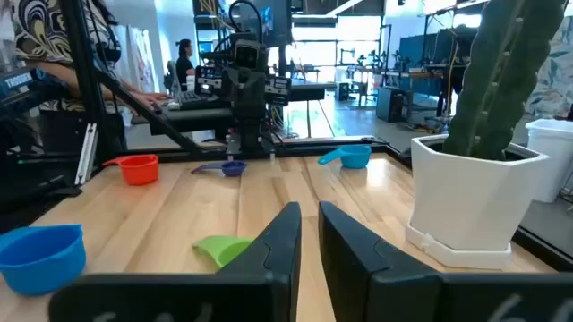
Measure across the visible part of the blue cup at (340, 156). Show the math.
Actual span ≈ 10.9 cm
Edges: (322, 156), (369, 156)
Span in the image = 369 − 322 = 47 px
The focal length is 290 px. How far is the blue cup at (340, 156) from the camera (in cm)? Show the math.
Distance from the camera = focal length × actual span ÷ span in the image = 290 × 10.9 ÷ 47 = 67.3 cm
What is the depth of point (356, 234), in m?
0.077
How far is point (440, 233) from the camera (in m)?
0.363
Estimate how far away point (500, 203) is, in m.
0.322
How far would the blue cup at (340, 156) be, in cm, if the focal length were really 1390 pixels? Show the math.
Distance from the camera = focal length × actual span ÷ span in the image = 1390 × 10.9 ÷ 47 = 322.4 cm
